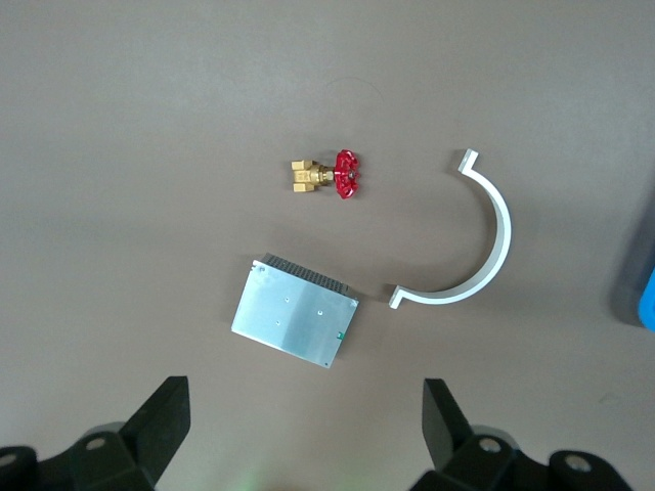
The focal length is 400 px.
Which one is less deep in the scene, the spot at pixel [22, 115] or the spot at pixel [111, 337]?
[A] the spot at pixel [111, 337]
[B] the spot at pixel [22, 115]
B
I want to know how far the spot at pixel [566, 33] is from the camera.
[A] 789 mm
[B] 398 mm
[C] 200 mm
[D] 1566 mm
B
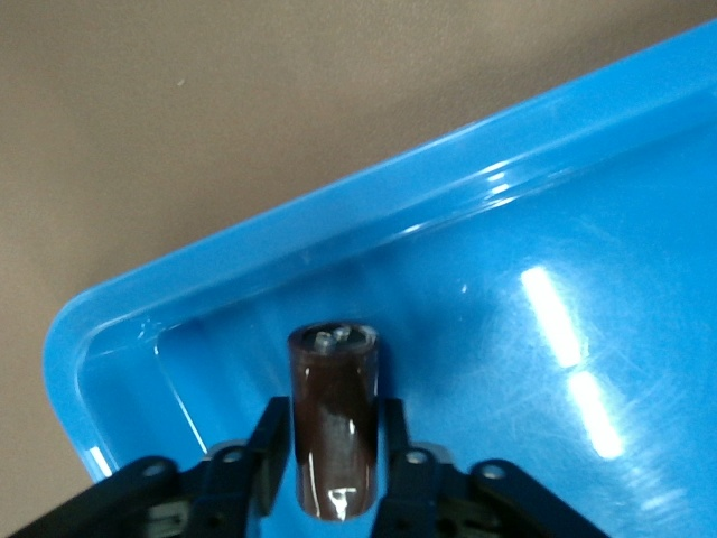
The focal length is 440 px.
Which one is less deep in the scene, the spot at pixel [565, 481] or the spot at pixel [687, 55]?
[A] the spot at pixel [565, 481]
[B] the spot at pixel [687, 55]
B
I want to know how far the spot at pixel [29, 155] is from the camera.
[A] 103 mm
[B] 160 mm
B
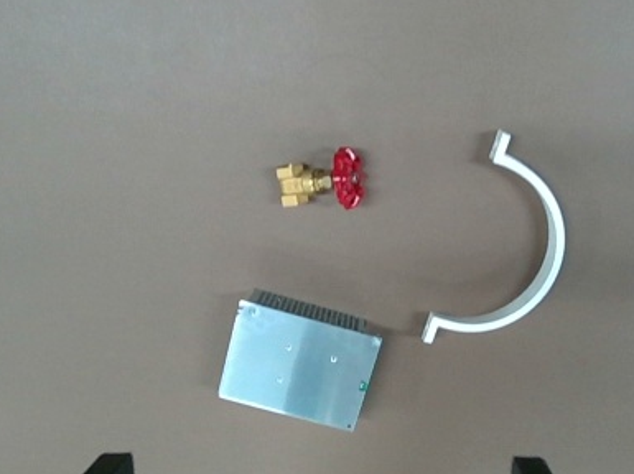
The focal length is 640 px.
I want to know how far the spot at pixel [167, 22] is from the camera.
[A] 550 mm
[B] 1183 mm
A
